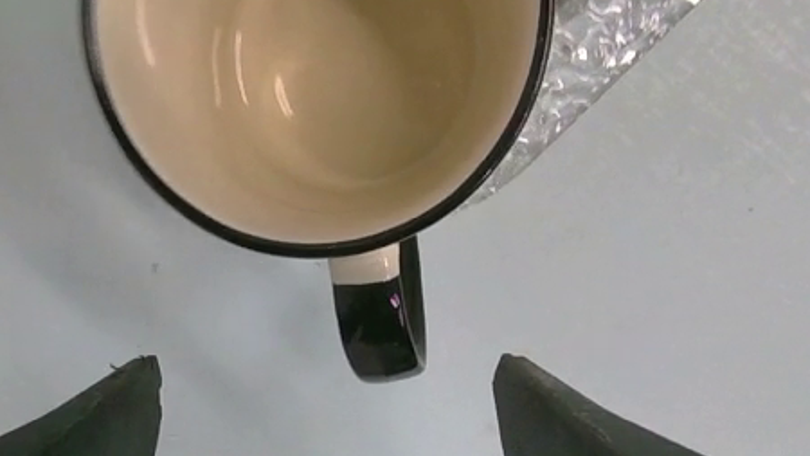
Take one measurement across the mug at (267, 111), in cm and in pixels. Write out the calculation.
Physical size ≈ 8.4 cm
Opposite edges: (103, 111), (530, 111)
Size in pixels = 530 - 103 = 427 px
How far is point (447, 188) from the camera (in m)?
0.14
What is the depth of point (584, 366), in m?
0.23
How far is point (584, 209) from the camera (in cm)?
21.9
